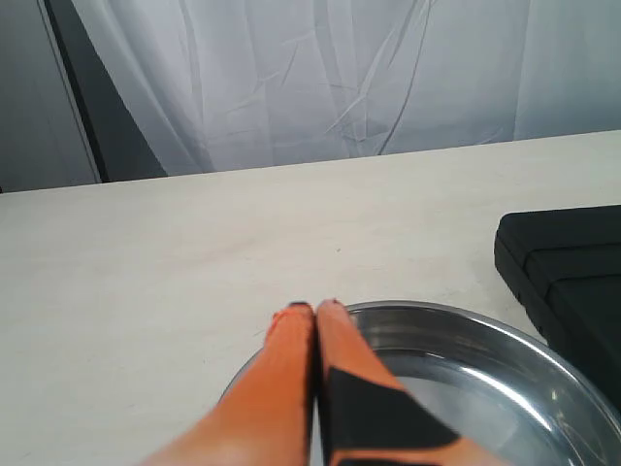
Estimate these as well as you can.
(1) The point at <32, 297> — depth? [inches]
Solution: 15.2 in from the camera.
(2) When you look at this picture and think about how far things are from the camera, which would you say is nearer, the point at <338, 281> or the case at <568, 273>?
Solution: The case at <568, 273>, it seems.
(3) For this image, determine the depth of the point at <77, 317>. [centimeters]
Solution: I'd estimate 36.2 cm.
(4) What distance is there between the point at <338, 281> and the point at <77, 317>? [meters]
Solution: Around 0.198 m, point to point.
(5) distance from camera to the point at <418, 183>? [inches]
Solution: About 19.5 in from the camera.
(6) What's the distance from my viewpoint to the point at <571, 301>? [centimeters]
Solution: 26.5 cm, roughly.
